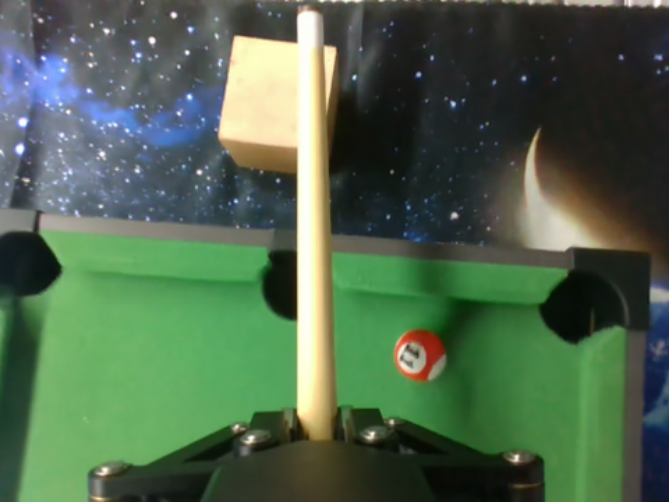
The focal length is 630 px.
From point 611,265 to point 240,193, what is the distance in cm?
21.4

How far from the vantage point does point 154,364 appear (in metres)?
0.326

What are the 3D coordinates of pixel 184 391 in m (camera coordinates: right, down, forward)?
(-0.077, 0.072, 0.324)

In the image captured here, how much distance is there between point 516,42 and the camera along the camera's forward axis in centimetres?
39.6

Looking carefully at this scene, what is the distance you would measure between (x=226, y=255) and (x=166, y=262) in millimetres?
31

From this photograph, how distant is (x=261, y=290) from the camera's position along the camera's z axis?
329mm

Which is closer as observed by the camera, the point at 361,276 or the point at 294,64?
the point at 361,276

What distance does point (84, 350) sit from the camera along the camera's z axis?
1.078 feet

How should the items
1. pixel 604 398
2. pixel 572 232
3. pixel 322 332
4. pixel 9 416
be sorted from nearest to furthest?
pixel 322 332 < pixel 604 398 < pixel 9 416 < pixel 572 232

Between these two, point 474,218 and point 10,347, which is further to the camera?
point 474,218

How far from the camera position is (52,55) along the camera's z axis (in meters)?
0.408

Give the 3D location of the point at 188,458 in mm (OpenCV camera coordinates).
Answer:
(-30, 43, 132)

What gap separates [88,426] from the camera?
323mm

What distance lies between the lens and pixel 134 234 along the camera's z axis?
0.316m

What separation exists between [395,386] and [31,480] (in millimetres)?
190

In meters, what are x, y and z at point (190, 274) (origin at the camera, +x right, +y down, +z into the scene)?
(-0.073, 0.012, 0.318)

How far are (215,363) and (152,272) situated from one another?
0.185 ft

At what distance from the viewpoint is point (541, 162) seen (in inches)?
15.18

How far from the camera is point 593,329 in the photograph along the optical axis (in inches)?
12.69

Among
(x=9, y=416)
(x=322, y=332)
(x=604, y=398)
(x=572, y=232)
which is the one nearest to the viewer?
(x=322, y=332)

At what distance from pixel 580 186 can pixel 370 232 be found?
0.130m

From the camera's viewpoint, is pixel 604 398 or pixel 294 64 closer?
pixel 604 398
